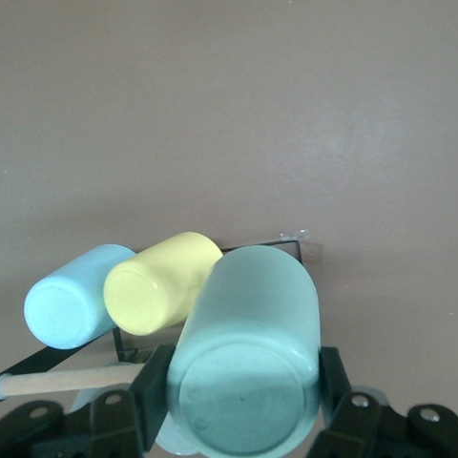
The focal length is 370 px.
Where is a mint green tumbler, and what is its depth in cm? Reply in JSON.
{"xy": [243, 372], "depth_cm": 12.5}
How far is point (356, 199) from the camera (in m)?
0.409
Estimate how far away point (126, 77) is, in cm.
41.3
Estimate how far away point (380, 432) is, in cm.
10.6
